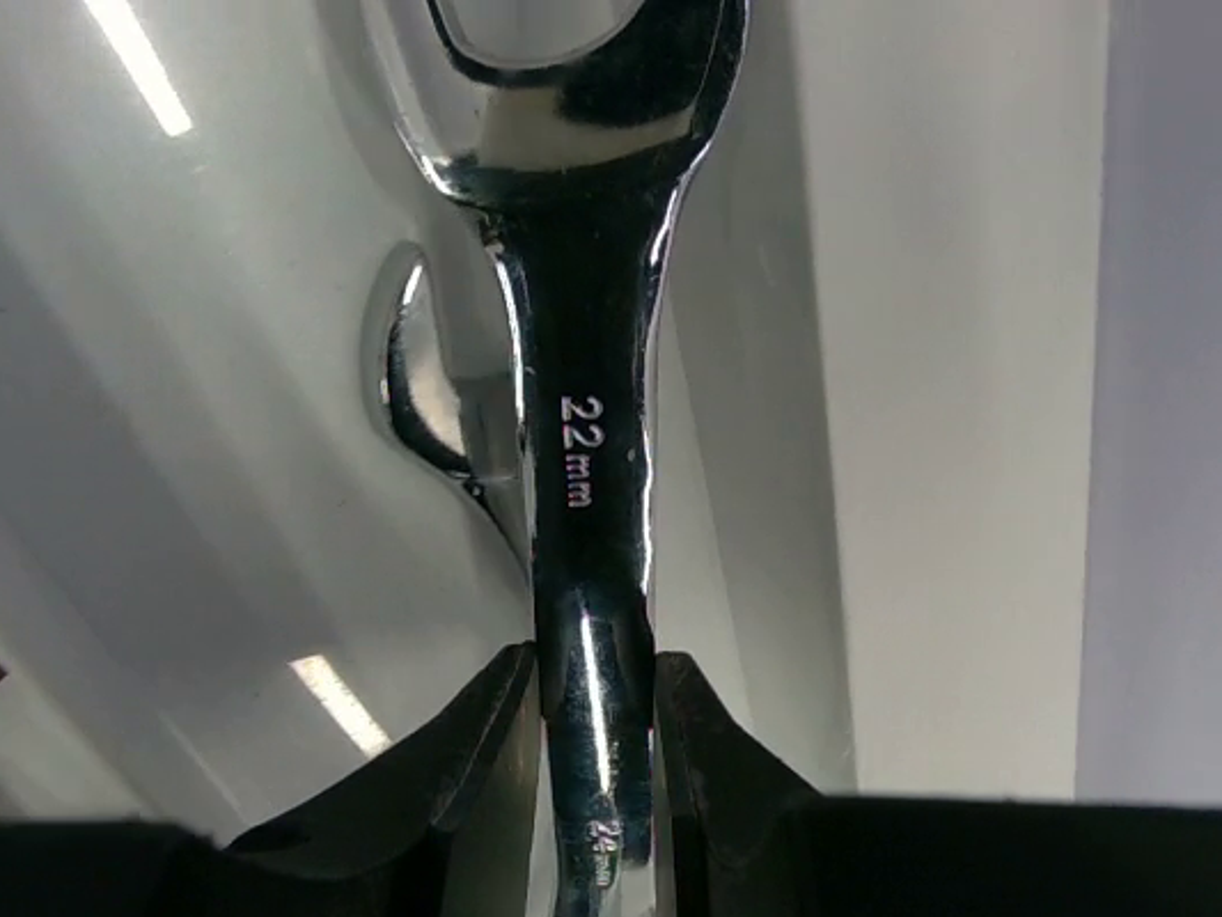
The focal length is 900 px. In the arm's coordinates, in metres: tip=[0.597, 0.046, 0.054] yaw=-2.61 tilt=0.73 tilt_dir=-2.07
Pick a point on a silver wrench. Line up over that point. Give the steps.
Silver wrench: pixel (590, 494)
Going straight down, the gripper lands at: (540, 621)
Offset right in the picture ≈ -0.009 m (measured in the arm's xy plane; from this camera angle, the point appears right of the landing spot)
Offset up in the picture ≈ 0.039 m
Picture right, in the arm's axes = (cos(yaw), sin(yaw)) = (cos(-2.61), sin(-2.61)) = (-0.862, -0.507)
Picture up, in the arm's axes = (-sin(yaw), cos(yaw)) = (0.507, -0.862)
Move = offset right × picture right + offset up × picture up = -0.009 × (-0.862, -0.507) + 0.039 × (0.507, -0.862) = (0.028, -0.029) m
Target = tip + move = (0.597, 0.046) + (0.028, -0.029) = (0.625, 0.017) m
Length of the move = √(0.028² + (-0.029)²) = 0.040 m
Lined up before moving (within 0.02 m)? 0.040 ≥ 0.02, so no
